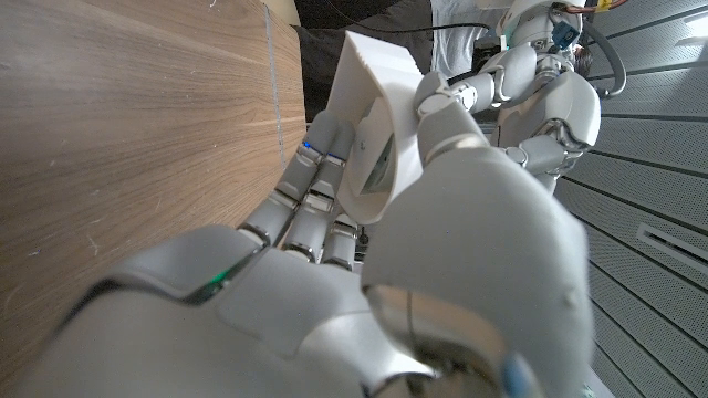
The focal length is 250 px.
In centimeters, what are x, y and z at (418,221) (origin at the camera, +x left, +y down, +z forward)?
(-1.5, 0.3, 6.2)

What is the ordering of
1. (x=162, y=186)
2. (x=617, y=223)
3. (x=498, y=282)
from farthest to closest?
1. (x=617, y=223)
2. (x=162, y=186)
3. (x=498, y=282)

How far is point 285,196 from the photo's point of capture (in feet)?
0.376

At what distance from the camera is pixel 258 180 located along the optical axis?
1.723 feet

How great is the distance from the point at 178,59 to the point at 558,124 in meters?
0.413

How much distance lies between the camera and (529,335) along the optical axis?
1.72 inches

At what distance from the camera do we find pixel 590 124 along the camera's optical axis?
16.2cm

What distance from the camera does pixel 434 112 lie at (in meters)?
0.094

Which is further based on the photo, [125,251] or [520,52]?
[125,251]

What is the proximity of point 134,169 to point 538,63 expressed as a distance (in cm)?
39.2

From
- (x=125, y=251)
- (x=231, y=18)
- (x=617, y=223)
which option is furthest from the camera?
(x=617, y=223)

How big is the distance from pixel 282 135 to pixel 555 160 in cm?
61.0

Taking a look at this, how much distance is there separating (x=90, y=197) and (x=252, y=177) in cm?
28.8

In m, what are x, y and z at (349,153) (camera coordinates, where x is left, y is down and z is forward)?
(0.005, -0.029, 0.142)

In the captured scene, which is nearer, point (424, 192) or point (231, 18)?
point (424, 192)

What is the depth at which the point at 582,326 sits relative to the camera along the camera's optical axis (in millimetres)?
42

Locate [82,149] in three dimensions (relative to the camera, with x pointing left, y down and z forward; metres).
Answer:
(0.240, -0.046, 0.213)

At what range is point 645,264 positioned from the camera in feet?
3.978

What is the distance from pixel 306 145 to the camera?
13.2 cm

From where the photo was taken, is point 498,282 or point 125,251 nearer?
point 498,282

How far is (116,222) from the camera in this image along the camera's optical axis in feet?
0.794

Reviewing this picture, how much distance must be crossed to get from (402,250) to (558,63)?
0.230 metres

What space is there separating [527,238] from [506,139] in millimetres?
197
